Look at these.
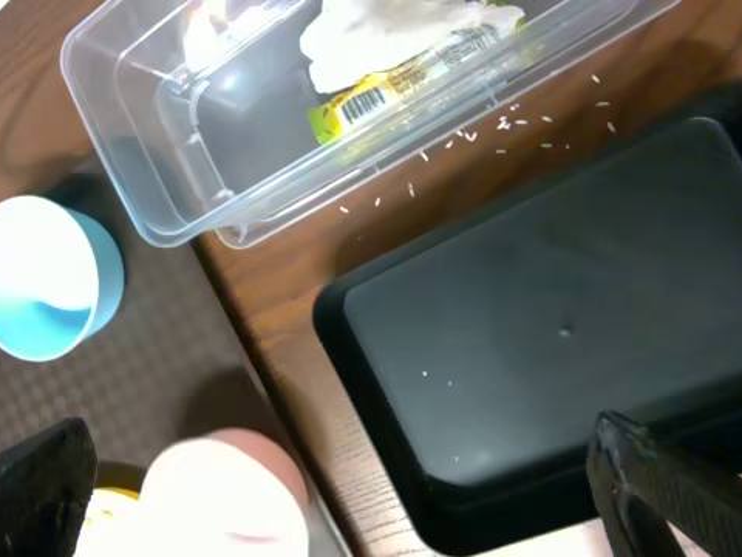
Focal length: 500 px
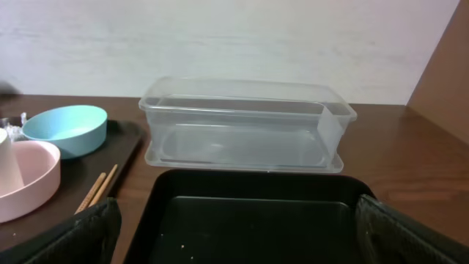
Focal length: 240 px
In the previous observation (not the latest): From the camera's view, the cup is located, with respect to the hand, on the left.
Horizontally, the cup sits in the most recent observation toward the left.
